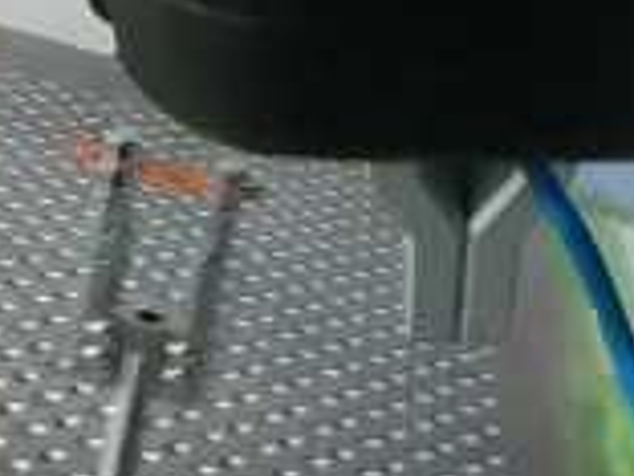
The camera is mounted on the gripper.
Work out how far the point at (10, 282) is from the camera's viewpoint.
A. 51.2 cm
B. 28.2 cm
A
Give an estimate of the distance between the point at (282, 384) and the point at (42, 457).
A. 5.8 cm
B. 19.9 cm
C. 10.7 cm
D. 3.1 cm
C
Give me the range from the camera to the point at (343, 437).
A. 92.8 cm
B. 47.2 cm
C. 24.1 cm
B
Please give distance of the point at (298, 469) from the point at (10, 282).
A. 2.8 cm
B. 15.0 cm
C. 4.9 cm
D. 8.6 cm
B
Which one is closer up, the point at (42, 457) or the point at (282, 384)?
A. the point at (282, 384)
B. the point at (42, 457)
B
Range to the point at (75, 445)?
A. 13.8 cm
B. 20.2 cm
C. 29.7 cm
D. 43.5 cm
D
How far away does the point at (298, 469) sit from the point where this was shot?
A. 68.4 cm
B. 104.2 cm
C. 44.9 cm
C
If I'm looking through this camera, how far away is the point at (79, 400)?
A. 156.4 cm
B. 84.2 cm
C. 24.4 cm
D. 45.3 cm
D
